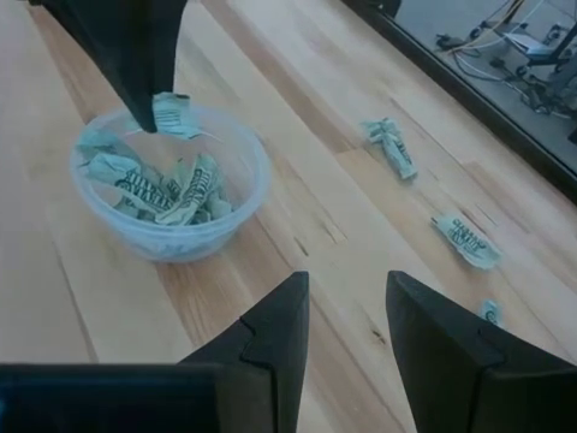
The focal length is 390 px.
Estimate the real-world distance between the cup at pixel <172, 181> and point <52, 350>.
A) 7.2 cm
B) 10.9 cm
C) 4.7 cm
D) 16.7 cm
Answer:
B
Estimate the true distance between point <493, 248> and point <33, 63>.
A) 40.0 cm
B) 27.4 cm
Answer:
A
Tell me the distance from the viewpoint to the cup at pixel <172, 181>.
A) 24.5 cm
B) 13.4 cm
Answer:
A
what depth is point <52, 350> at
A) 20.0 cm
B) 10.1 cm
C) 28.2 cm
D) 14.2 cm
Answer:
A
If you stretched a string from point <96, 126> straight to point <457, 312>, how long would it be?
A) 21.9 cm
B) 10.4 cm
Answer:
A
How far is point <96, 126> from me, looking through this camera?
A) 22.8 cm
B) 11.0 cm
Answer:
A
